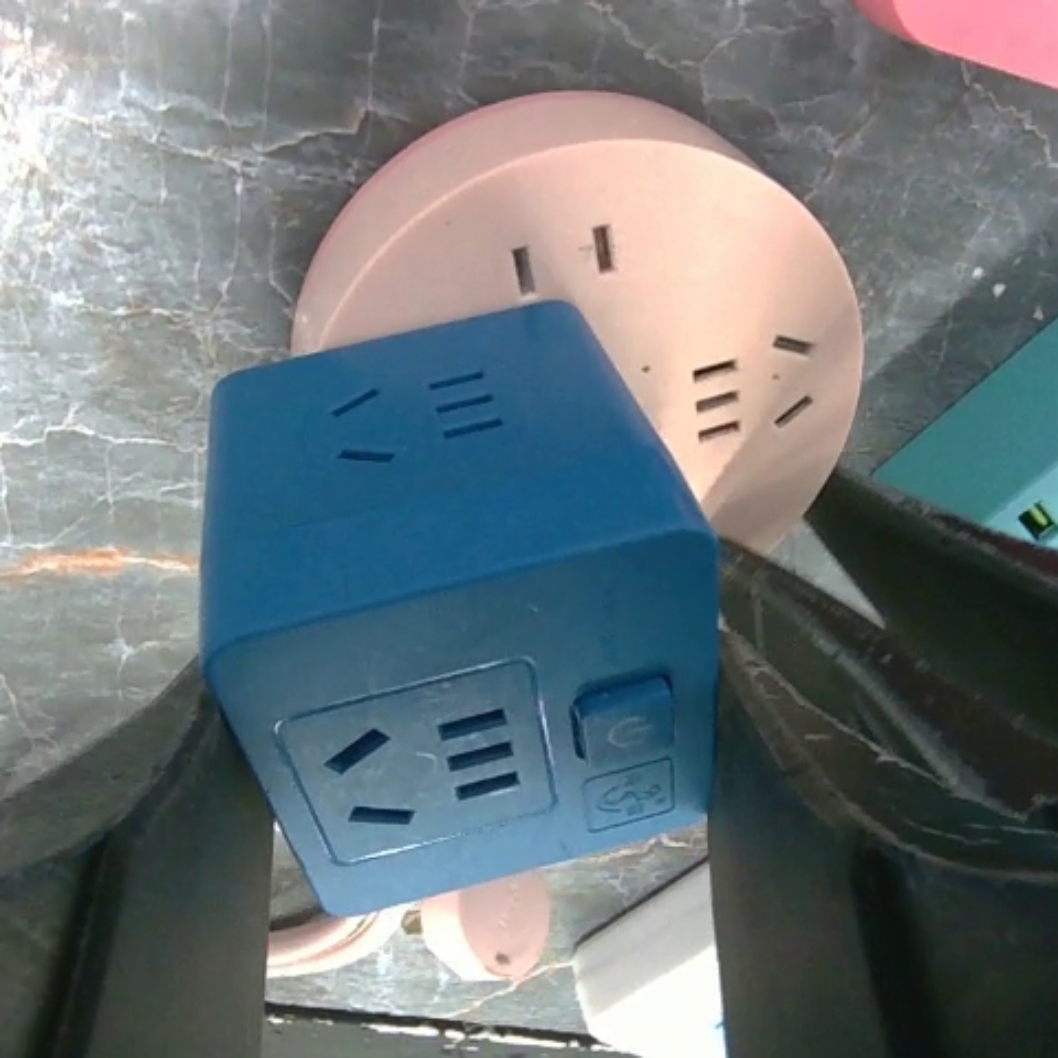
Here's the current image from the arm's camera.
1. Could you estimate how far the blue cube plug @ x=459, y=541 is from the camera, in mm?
106
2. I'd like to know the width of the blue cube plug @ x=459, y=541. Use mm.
57
